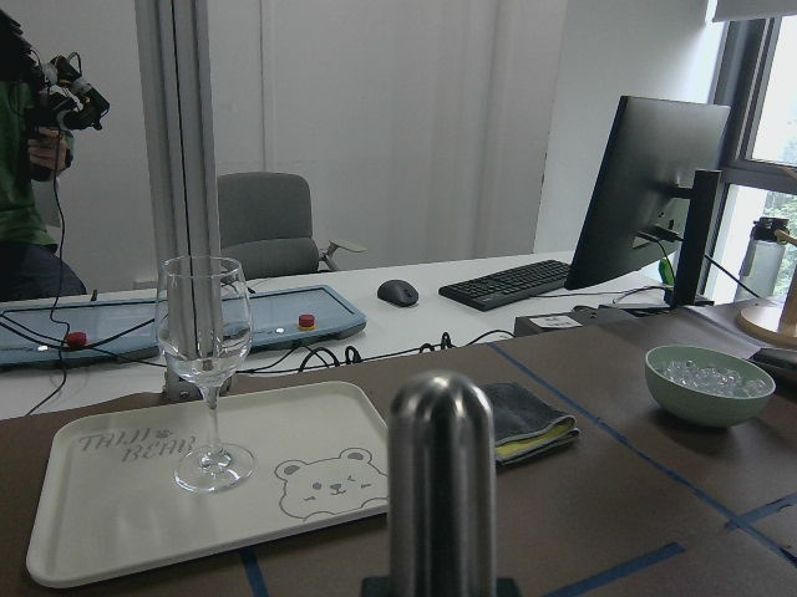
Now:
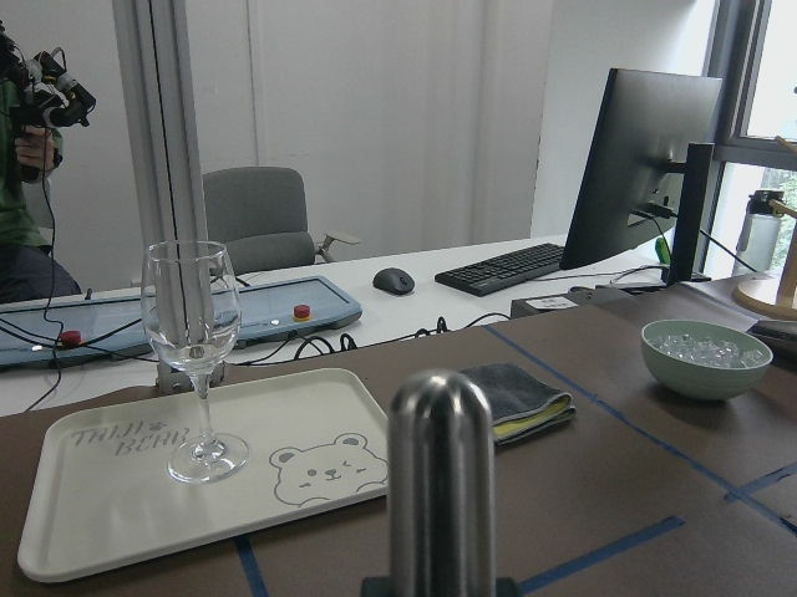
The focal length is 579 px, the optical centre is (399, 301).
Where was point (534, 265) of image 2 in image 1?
[538, 282]
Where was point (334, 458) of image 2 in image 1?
[339, 472]
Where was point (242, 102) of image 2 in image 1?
[252, 108]
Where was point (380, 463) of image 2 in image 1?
[384, 479]
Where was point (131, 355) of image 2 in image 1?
[135, 358]
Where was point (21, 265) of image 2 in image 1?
[29, 263]
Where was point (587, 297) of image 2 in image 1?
[590, 317]
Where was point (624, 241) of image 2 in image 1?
[629, 263]
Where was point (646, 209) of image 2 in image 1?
[652, 232]
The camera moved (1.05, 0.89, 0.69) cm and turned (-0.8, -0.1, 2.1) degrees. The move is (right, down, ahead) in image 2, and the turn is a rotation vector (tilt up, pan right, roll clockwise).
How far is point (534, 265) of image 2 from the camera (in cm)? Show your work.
Same point in image 1: (538, 282)
Lens distortion: small
With the camera's turn undone = (538, 282) rotated by (0.8, 0.1, -2.1) degrees = (538, 269)
Parallax in x = 538 - 534 = 4 px, too small to triangulate
Estimated depth: about 137.6 cm
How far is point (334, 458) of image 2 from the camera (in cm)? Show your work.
Same point in image 1: (339, 472)
Lens distortion: small
With the camera's turn undone = (339, 472) rotated by (0.8, 0.1, -2.1) degrees = (346, 465)
Parallax in x = 346 - 334 = 12 px
Pixels from centre = 346 - 399 = -53 px
Depth = (focal length * move right - pixels from centre * move ahead) / parallax = (579 * 1.05 - (-53) * 0.69) / 12 = (607.95 - (-36.57)) / 12 = 644.52 / 12 = 53.7 cm
